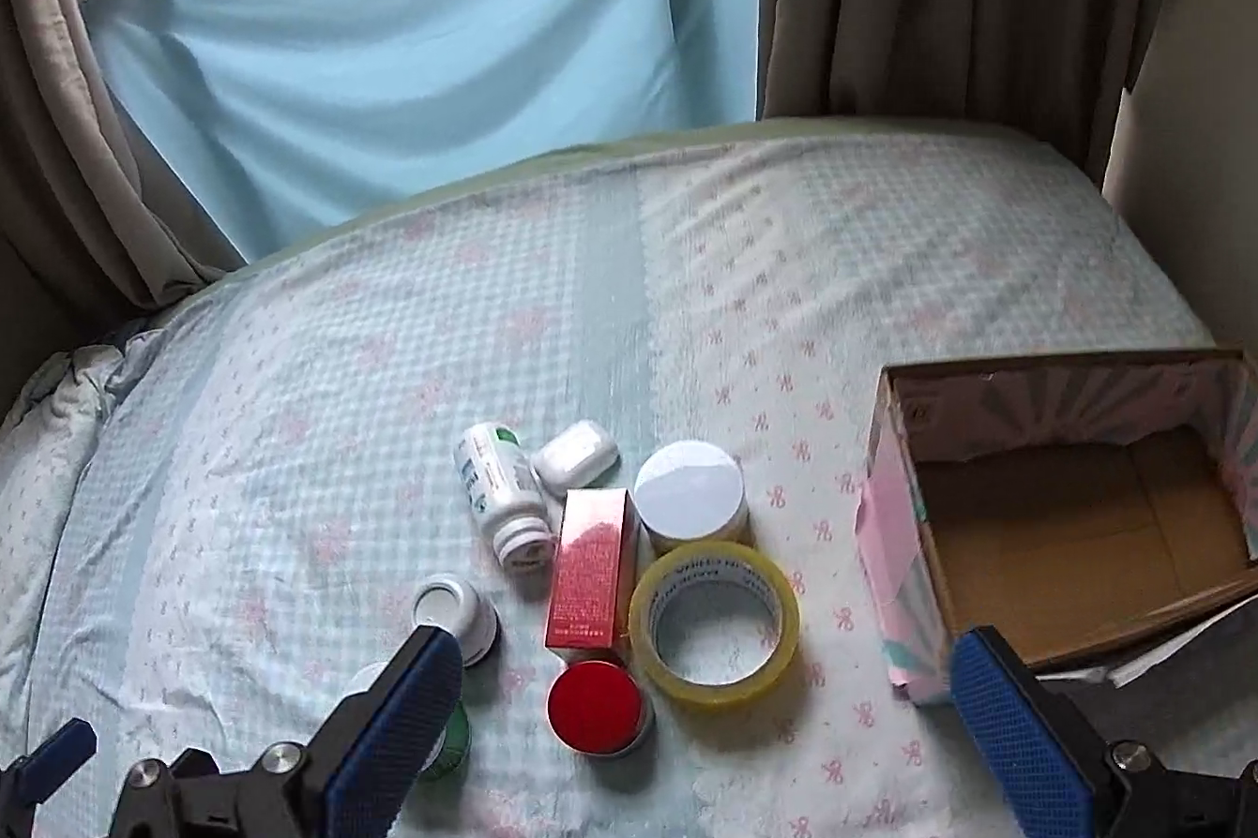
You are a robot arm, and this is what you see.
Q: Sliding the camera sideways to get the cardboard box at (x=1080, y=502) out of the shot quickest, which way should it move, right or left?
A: Left.
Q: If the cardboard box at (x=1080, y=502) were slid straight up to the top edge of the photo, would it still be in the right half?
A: Yes.
